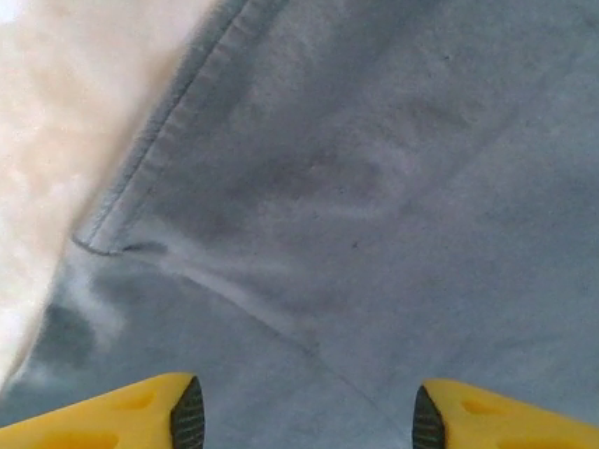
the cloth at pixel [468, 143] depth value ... 0.19 m.
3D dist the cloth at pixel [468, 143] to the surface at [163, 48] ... 0.11 m.
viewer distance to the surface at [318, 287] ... 0.20 m.
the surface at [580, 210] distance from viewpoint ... 0.23 m.
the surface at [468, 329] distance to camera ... 0.25 m.
